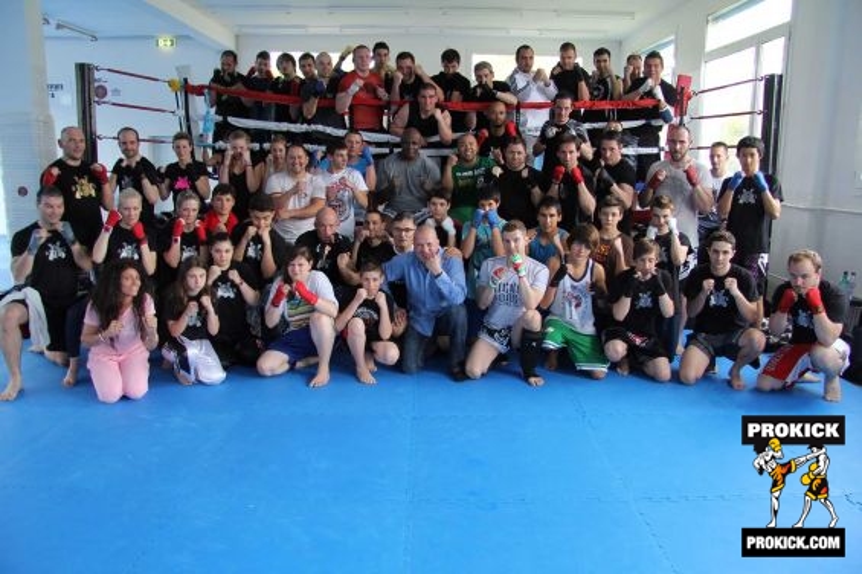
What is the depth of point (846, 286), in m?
5.29
